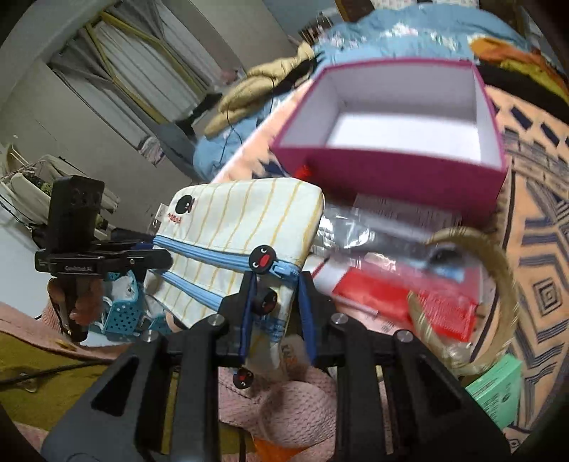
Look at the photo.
<question>How far does the camera sit from the point at x=273, y=57, in m?</question>
<answer>About 2.10 meters.</answer>
<question>Compute the norm of the vector from the point at x=220, y=274 to the point at x=192, y=135. Report lengths in m.</question>
<answer>Straight line: 2.15 meters.</answer>
<question>How much distance separates the camera from the point at x=184, y=50, in m?</question>
<answer>Approximately 1.78 meters.</answer>
<question>Guess how far the point at x=220, y=274 is from the lens. Report lengths in m.</question>
<answer>That's 0.15 meters.</answer>
<question>What is the distance between the camera and the point at x=192, y=135, in m?</question>
<answer>That's 1.94 meters.</answer>
<question>Give an estimate of the distance between the point at x=273, y=57 and the point at x=215, y=149. Report lengths in m.</question>
<answer>Best guess: 2.02 meters.</answer>
